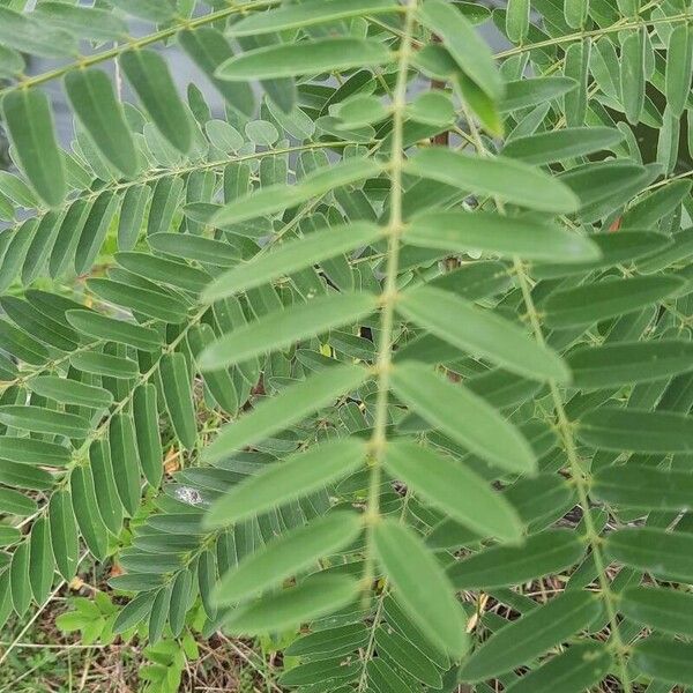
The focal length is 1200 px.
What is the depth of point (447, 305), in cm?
27.2
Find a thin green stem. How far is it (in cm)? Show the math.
Location: (580, 486)
Opposite edges: (518, 261), (628, 691)
Size in pixels = √((628 − 518)² + (691 − 261)²) = 444 px
True size ≈ 11.8 cm
Depth = focal length × true size / size in pixels = 1200 × 11.8 / 444 = 31.9 cm
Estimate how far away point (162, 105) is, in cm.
34.1
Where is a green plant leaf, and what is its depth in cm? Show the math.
Location: (285, 327)
Opposite edges: (200, 359), (375, 297)
Size in pixels = √((375 − 200)² + (359 − 297)²) = 186 px
True size ≈ 4.2 cm
Depth = focal length × true size / size in pixels = 1200 × 4.2 / 186 = 27.1 cm
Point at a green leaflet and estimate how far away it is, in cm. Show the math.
Location: (303, 58)
Opposite edges: (217, 69), (386, 49)
Size in pixels = √((386 − 217)² + (69 − 49)²) = 170 px
True size ≈ 4.3 cm
Depth = focal length × true size / size in pixels = 1200 × 4.3 / 170 = 30.4 cm
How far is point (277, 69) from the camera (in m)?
0.304
